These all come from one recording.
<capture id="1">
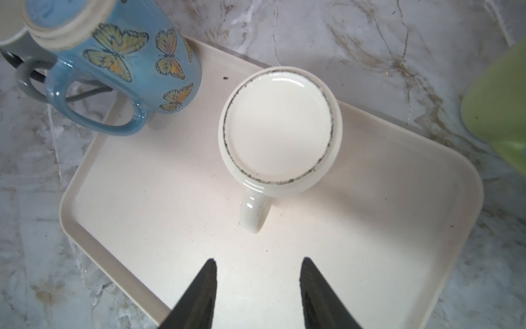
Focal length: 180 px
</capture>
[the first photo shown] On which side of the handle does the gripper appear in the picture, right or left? Right
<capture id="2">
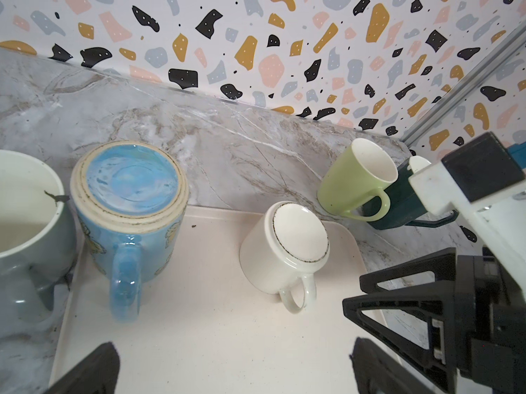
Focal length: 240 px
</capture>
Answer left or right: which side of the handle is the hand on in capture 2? Right
